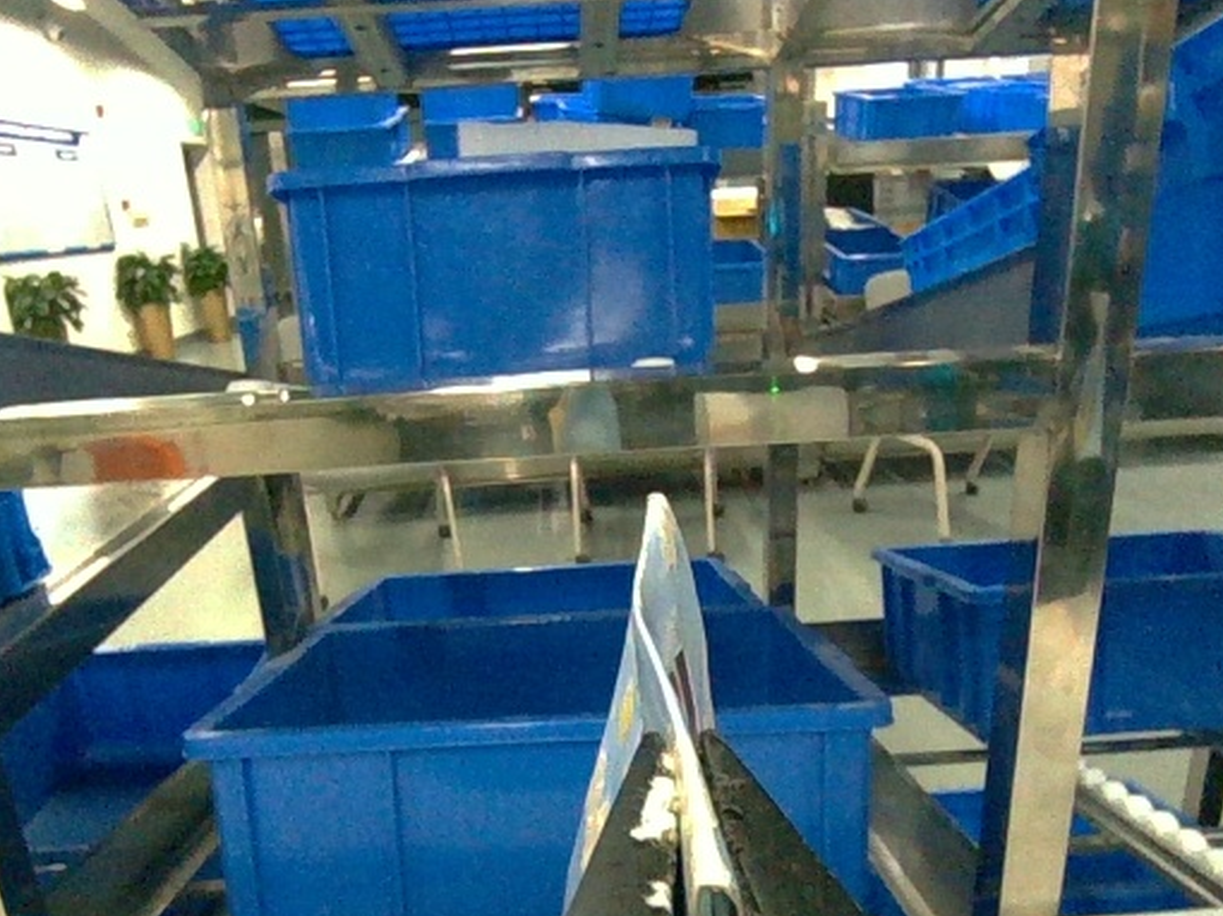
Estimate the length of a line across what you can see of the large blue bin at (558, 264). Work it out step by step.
Real size ≈ 32.5 cm
Edge pixels: (298, 284), (709, 254)
Size in pixels = √((709 - 298)² + (284 - 254)²) = 412 px
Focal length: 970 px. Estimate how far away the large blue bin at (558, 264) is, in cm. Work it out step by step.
Distance from the camera = focal length × real size / size in pixels = 970 × 32.5 / 412 = 76.5 cm
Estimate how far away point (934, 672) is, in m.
1.15
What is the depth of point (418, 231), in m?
0.75
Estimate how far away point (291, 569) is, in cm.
128.4
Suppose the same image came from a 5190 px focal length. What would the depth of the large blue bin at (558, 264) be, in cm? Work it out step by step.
Distance from the camera = focal length × real size / size in pixels = 5190 × 32.5 / 412 = 409.4 cm
